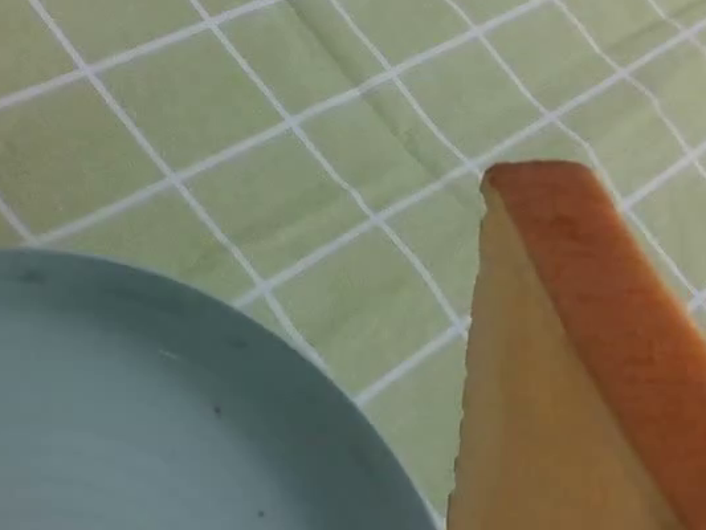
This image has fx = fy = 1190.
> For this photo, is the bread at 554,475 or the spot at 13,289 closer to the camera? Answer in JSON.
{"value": "bread at 554,475"}
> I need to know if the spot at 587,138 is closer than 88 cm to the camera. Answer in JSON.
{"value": true}
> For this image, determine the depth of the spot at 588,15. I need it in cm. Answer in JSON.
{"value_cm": 46.8}
